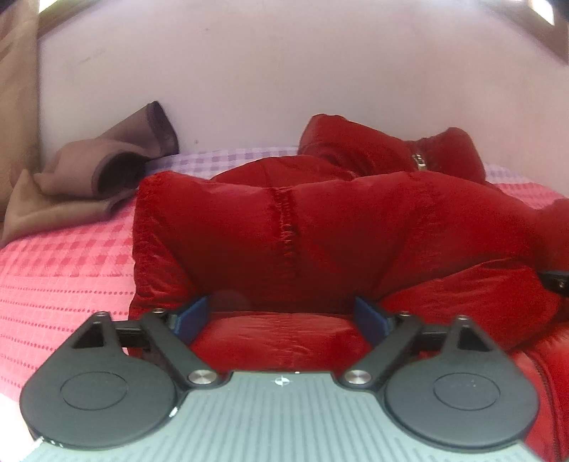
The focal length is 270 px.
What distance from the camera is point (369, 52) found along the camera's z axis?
0.348 m

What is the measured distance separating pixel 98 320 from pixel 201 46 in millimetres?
433

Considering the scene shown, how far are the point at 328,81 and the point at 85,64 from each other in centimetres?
44.8

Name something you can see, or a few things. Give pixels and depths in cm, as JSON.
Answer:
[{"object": "pale wall", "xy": [285, 71], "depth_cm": 37.8}, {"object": "pink checked bedspread", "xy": [64, 270], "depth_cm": 19.6}]

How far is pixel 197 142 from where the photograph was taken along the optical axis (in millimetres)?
433

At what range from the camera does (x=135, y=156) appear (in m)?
0.332

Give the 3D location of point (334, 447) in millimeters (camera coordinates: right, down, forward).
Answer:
(10, 40, 38)

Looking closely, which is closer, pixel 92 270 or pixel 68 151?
pixel 92 270

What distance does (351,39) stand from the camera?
0.339 meters

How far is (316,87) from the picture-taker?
392 mm

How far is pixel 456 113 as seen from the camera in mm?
383

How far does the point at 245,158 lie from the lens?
40.3 centimetres

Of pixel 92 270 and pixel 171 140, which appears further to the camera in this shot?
pixel 171 140

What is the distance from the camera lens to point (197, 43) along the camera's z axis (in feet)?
1.096

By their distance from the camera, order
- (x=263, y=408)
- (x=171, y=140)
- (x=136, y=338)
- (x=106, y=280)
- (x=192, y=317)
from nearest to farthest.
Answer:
(x=263, y=408) → (x=136, y=338) → (x=192, y=317) → (x=106, y=280) → (x=171, y=140)

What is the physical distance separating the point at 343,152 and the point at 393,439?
25.6 cm

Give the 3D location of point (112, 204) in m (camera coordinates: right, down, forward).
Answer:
(-0.207, -0.040, 0.277)

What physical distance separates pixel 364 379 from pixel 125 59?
1.708 ft
